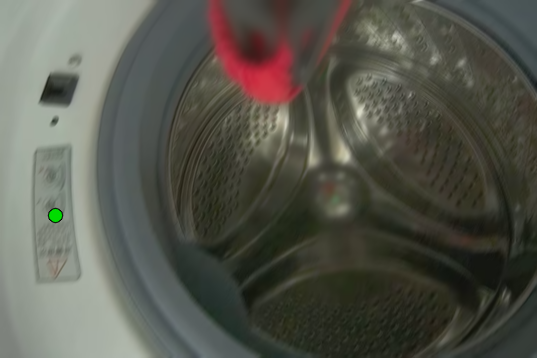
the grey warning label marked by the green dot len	3.1 in
